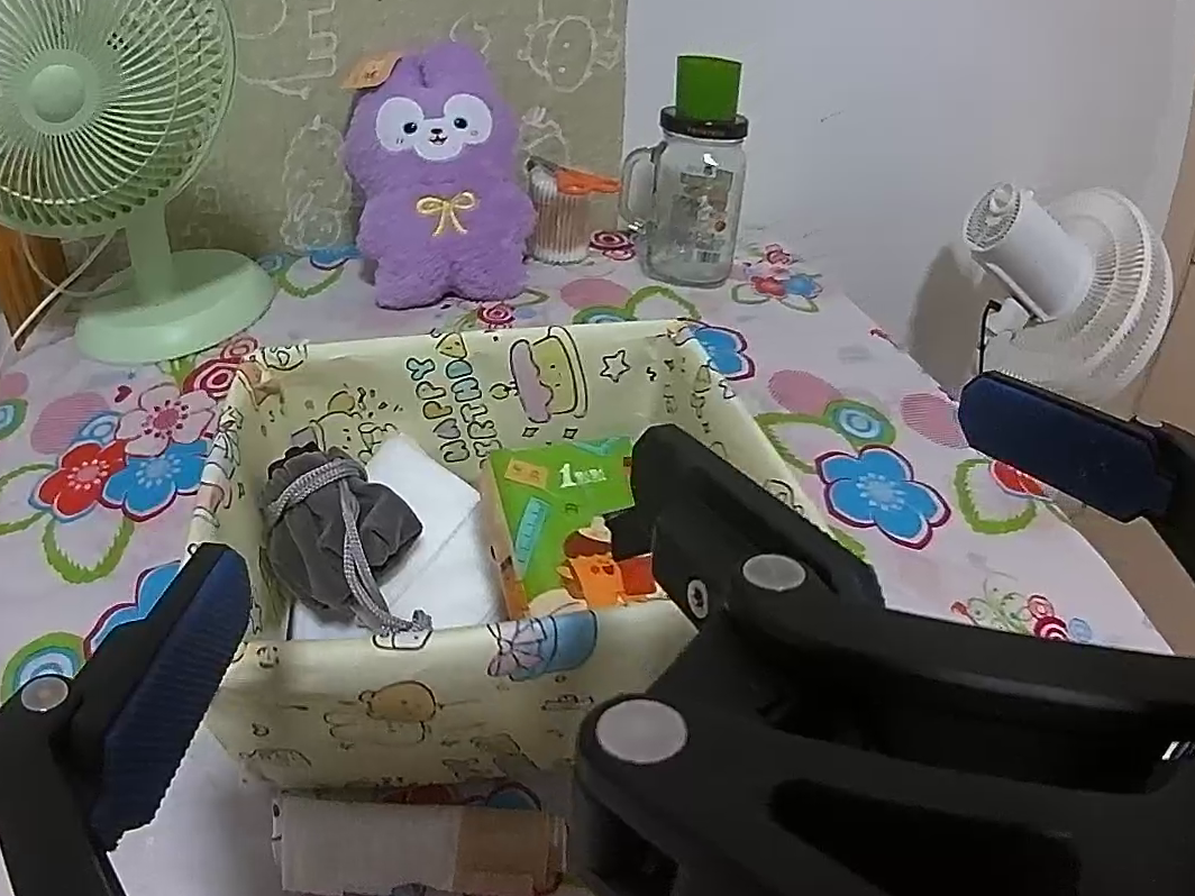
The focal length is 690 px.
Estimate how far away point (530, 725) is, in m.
0.190
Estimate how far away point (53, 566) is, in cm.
29.8
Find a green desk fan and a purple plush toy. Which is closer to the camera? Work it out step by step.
Green desk fan: pixel (80, 47), depth ≈ 31.6 cm
Purple plush toy: pixel (429, 138), depth ≈ 51.2 cm
Depths: 31.6 < 51.2
Closer to the camera: green desk fan
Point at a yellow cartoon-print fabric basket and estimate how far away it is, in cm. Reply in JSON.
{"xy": [454, 701], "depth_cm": 17.2}
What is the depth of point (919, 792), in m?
0.040
